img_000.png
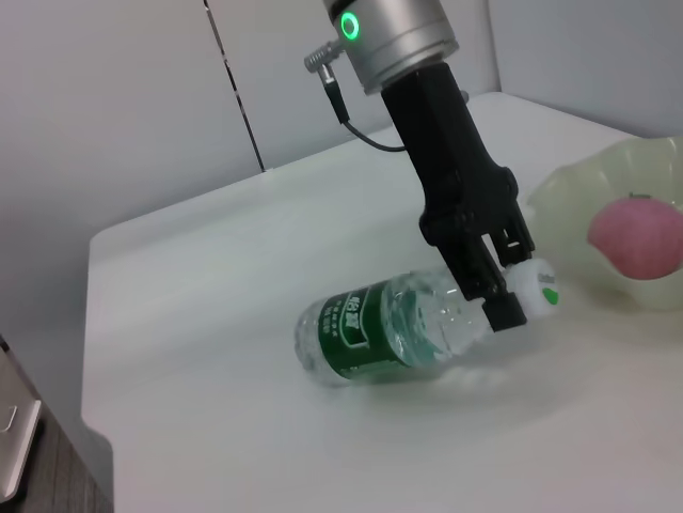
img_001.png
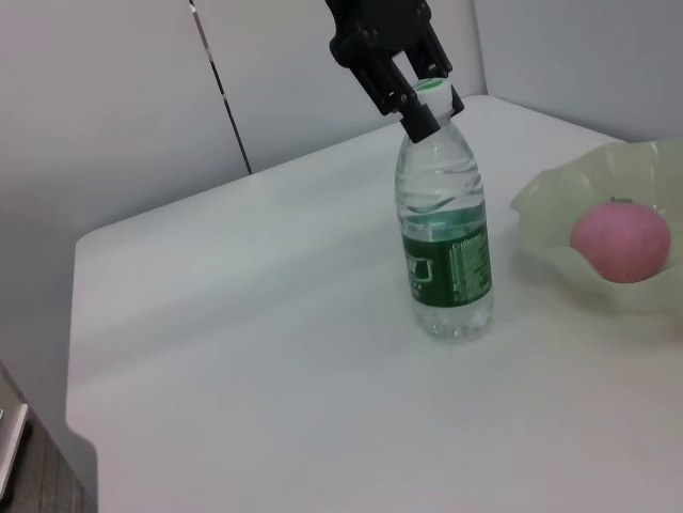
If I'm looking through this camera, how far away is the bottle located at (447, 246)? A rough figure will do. ~429 mm.
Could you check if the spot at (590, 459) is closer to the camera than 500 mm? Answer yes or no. Yes.
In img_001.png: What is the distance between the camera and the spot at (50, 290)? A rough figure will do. ~862 mm.
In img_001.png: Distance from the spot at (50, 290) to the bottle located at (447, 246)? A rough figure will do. ~633 mm.
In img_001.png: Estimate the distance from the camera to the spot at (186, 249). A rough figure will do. ~722 mm.
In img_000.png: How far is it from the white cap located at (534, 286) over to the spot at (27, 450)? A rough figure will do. ~1662 mm.
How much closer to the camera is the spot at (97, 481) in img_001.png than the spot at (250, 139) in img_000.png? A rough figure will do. 443 mm.
